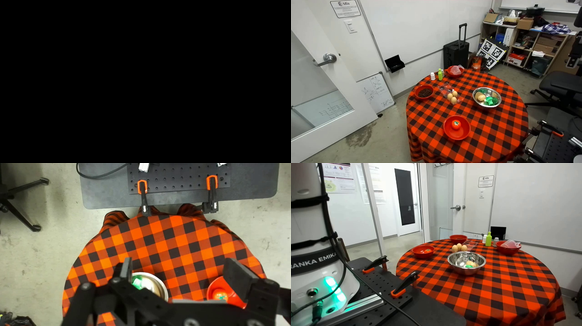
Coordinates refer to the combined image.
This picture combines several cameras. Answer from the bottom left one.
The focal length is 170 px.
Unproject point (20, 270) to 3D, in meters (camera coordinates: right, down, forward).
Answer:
(-1.226, 0.248, 1.645)

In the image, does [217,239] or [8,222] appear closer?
[217,239]

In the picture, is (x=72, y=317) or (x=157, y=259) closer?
(x=72, y=317)

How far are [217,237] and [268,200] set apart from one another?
1022mm

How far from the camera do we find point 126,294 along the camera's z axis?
0.100m

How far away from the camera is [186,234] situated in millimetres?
646

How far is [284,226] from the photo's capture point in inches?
53.24

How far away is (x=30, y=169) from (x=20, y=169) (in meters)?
0.093

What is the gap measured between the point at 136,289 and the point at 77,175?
1530mm

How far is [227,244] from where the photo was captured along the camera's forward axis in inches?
25.21

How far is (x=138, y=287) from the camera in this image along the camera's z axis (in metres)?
0.664

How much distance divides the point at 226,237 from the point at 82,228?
48.24 inches

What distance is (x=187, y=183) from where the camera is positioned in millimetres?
497

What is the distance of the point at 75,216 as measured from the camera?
147.0 cm

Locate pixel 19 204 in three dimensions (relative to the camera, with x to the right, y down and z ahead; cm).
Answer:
(-112.0, -36.4, 149.0)

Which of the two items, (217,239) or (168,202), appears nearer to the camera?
(168,202)

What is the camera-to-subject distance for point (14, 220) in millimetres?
1529
